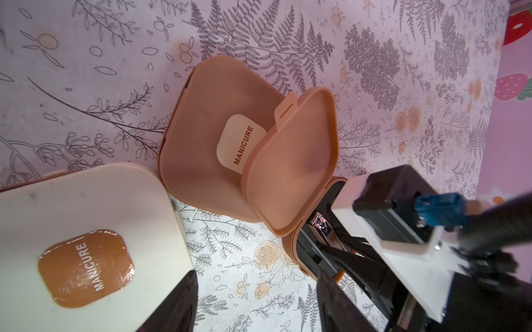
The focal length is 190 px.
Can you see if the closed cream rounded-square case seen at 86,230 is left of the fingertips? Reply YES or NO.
YES
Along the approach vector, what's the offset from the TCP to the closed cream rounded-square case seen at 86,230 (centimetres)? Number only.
1.9
